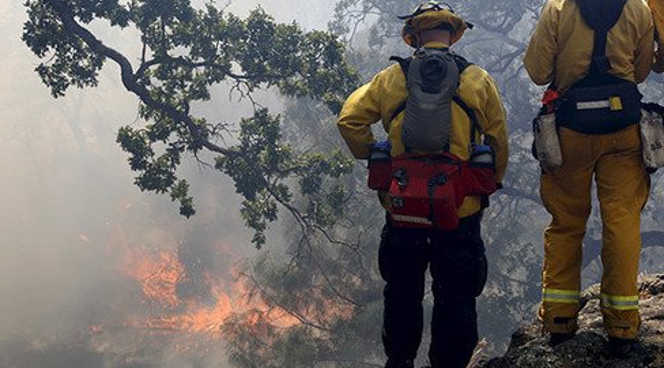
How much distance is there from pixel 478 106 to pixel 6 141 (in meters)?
71.8

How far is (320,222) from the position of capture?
9.99 metres

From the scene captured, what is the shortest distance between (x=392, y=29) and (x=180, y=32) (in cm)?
1280

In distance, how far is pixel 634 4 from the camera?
344 cm

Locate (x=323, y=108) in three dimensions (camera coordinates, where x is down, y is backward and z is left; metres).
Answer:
(-2.52, -20.91, 0.28)

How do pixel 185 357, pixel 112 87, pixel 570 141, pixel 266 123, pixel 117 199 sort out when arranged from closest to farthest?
pixel 570 141, pixel 266 123, pixel 185 357, pixel 117 199, pixel 112 87

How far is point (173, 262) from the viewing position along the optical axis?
4550 centimetres

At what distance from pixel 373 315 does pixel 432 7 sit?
13456mm

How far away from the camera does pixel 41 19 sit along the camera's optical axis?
9414mm

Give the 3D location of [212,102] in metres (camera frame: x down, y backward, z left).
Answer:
(-7.62, -59.28, 11.07)

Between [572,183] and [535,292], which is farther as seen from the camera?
[535,292]

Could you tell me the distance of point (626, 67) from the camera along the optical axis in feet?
11.3

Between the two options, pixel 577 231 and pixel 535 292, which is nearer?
pixel 577 231

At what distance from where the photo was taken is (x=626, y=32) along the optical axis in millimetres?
3434

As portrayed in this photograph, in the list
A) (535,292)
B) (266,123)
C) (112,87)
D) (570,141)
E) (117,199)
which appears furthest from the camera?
(112,87)

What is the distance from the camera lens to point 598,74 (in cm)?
347

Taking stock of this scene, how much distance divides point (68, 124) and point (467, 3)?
59.0 metres

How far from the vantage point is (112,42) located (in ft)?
220

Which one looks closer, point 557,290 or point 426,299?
point 557,290

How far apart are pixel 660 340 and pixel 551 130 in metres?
1.28

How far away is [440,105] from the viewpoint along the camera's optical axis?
3.58m

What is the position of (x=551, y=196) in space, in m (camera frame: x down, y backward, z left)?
(0.07, -3.65, -1.28)

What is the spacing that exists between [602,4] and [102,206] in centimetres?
5845
